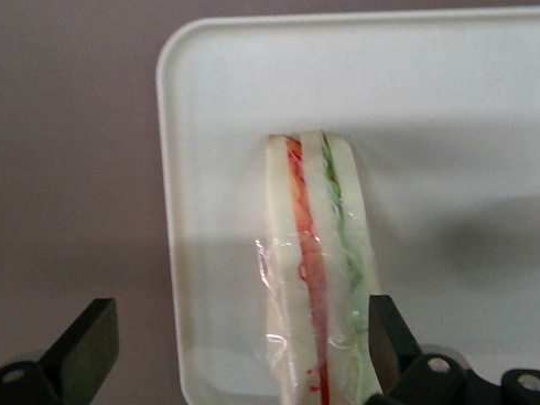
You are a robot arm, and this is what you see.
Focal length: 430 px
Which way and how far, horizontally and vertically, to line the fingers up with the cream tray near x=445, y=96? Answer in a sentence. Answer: I'd say 0.110 meters to the right and 0.067 meters up.
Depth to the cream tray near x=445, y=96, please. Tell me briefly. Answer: About 0.238 meters from the camera.
